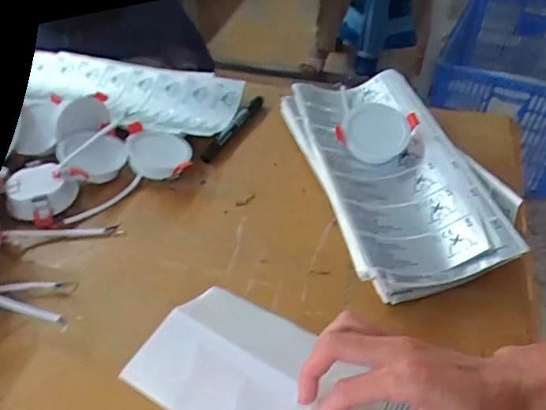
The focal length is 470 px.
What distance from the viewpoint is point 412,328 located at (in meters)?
0.411

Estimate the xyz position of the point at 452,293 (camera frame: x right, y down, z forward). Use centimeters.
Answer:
(16.2, 8.0, 42.1)

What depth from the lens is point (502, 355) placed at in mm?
316

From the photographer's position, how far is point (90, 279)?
44.5 cm

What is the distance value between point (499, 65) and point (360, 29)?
0.765m

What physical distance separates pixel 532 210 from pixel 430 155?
1241 millimetres

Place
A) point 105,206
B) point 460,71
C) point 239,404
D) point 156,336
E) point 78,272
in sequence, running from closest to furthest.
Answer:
point 239,404 → point 156,336 → point 78,272 → point 105,206 → point 460,71

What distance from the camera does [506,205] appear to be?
0.438 metres

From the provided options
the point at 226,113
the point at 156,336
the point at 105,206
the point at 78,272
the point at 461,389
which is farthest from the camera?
the point at 226,113

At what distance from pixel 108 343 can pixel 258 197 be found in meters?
0.214

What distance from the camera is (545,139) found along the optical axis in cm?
148.2

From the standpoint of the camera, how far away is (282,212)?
0.507 metres

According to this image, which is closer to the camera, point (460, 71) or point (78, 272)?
point (78, 272)

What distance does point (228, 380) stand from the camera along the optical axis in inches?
13.25

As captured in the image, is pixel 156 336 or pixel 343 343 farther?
pixel 156 336

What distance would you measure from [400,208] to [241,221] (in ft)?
0.538

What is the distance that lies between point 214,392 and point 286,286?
0.132 meters

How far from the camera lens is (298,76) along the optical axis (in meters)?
1.976

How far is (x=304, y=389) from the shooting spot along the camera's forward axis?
31.4 cm

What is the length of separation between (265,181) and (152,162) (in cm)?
13.0

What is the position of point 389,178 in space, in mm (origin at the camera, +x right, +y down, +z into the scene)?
(124, -28, 496)

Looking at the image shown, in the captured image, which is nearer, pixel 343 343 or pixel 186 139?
pixel 343 343

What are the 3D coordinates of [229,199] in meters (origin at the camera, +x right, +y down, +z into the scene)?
(-0.049, -0.007, 0.517)
